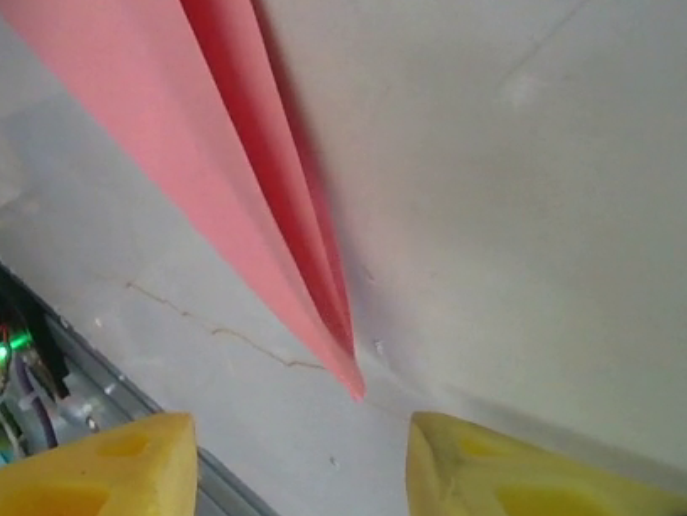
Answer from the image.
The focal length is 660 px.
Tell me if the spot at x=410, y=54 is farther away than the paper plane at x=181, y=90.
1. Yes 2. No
2. No
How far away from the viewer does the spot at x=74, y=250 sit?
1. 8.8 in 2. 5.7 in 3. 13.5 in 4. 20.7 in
1. 8.8 in
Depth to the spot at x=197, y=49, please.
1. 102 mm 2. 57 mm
1. 102 mm
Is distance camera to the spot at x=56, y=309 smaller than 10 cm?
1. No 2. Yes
1. No
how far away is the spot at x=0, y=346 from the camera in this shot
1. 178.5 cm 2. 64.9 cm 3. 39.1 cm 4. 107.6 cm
3. 39.1 cm
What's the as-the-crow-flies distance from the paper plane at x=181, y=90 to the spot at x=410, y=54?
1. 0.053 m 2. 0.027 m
1. 0.053 m
